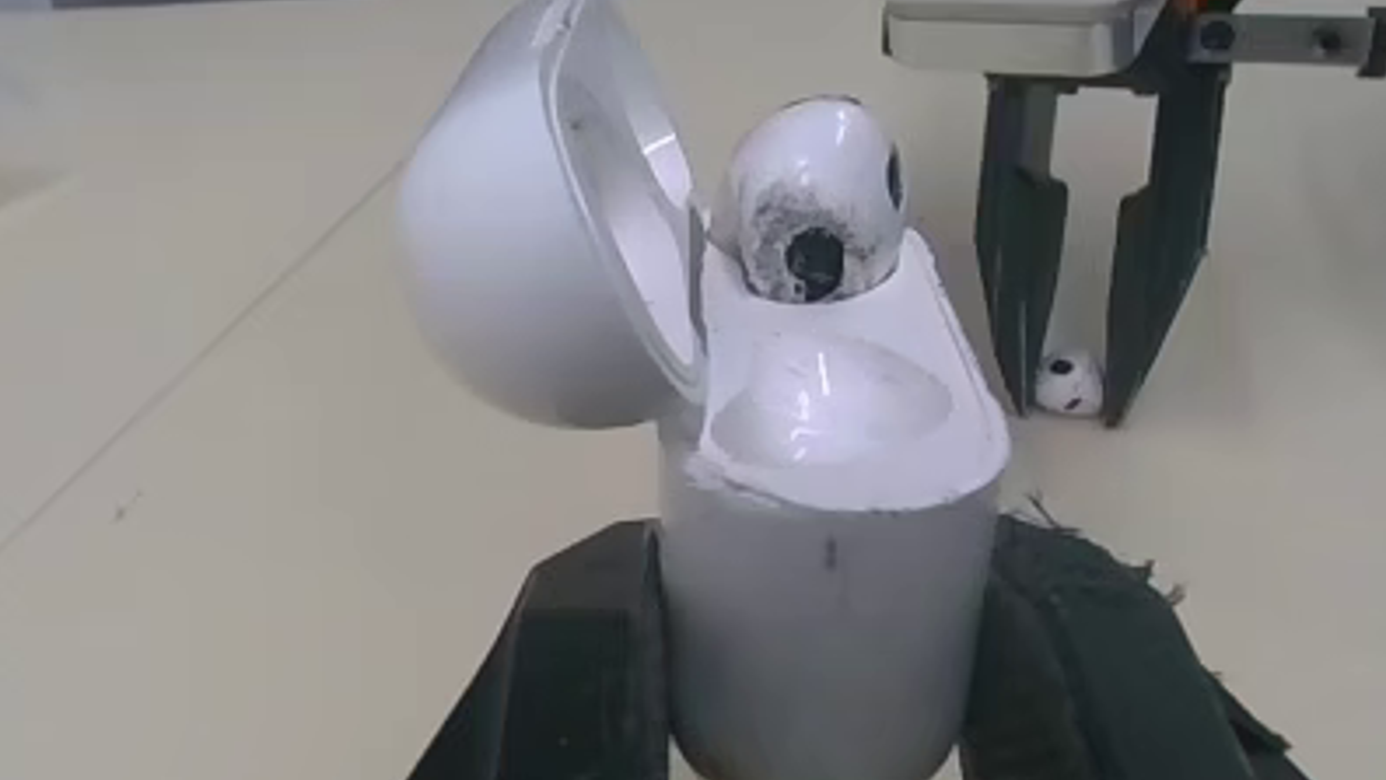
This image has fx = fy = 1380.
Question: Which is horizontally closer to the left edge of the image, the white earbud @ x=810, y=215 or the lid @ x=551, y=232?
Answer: the lid

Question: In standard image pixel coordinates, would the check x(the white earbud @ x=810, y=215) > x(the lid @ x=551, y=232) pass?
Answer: yes

